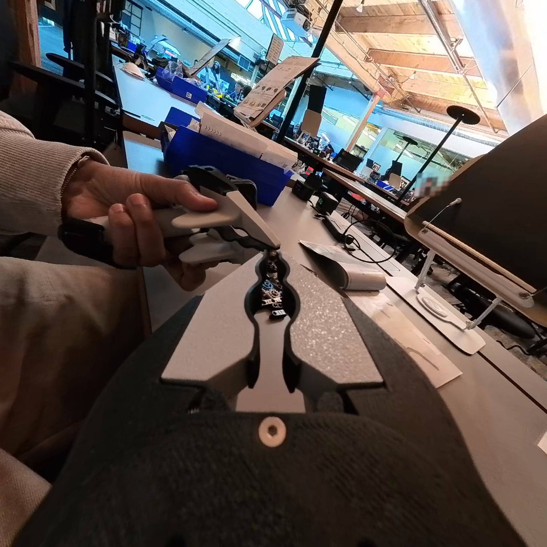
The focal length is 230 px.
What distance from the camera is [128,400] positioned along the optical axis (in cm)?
5.9

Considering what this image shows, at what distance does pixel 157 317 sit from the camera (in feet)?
0.704

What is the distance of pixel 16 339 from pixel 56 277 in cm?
7.8

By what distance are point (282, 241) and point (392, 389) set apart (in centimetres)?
43.2

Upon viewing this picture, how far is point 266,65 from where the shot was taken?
13.518 feet

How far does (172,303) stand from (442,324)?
53.6 centimetres

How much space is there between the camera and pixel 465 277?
205.8 centimetres

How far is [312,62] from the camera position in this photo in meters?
1.136

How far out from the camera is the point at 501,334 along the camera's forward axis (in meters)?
2.895

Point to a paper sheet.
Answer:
(414, 358)

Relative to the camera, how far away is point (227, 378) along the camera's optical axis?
0.066m

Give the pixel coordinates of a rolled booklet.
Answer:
(343, 269)

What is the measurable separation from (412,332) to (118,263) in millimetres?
445

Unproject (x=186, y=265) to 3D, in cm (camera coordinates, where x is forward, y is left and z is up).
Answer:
(20.7, 7.9, 0.7)

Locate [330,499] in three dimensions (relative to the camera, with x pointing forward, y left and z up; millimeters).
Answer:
(41, -10, -40)

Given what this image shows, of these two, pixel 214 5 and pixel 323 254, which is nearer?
pixel 323 254

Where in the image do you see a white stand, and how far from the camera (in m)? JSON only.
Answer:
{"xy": [444, 322], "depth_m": 0.505}

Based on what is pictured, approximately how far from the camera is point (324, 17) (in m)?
4.827

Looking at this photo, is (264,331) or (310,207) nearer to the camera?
(264,331)

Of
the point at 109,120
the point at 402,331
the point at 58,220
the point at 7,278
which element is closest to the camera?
the point at 58,220
